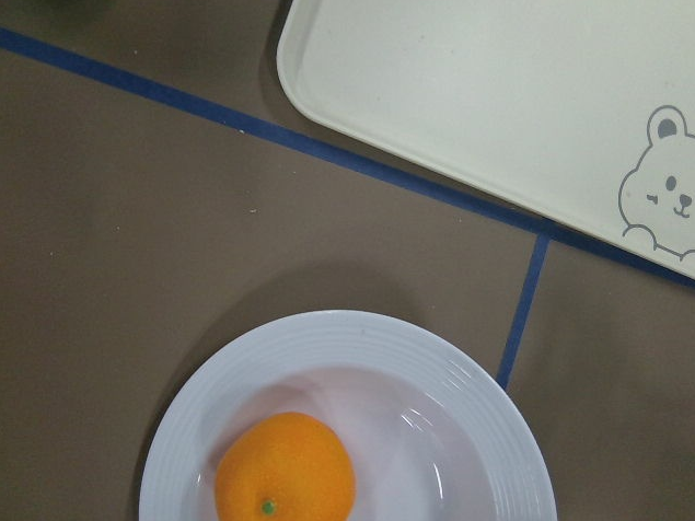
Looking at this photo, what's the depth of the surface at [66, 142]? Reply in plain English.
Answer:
The z-distance from the camera to the surface at [66, 142] is 0.271 m.
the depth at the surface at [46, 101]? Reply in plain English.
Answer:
The camera is separated from the surface at [46, 101] by 0.267 m.
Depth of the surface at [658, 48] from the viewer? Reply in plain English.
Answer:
The surface at [658, 48] appears at a camera distance of 0.355 m.
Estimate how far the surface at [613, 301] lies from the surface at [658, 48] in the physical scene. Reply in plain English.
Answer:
A string stretched from the surface at [658, 48] to the surface at [613, 301] would measure 0.181 m.
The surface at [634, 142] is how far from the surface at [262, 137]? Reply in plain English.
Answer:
The estimated distance from the surface at [634, 142] to the surface at [262, 137] is 0.258 m.
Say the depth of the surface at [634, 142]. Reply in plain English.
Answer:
In camera coordinates, the surface at [634, 142] has a depth of 0.355 m.
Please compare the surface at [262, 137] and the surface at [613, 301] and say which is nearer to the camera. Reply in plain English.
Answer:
Looking at the surface at [262, 137] and the surface at [613, 301], what sits nearer the lens is the surface at [262, 137].
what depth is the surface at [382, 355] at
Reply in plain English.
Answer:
The z-distance from the camera to the surface at [382, 355] is 0.289 m.
